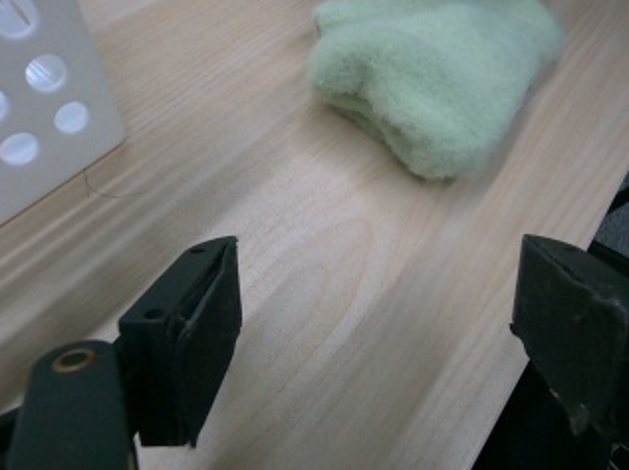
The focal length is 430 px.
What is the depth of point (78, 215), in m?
0.125
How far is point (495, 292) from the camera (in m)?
0.132
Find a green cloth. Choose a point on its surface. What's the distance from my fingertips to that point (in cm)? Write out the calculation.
Where the fingertips would meet: at (382, 260), depth ≈ 11.4 cm
Green cloth: at (427, 60), depth ≈ 13.5 cm
Ahead = object depth − fingertip depth = 13.5 − 11.4 = 2.1 cm
Right of the fingertips ≈ 1.6 cm
Down from the fingertips ≈ -6.2 cm
Distance = √(ahead² + right² + down²) = √(2.1² + 1.6² + (-6.2)²) = 6.7 cm
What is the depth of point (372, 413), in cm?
11.0
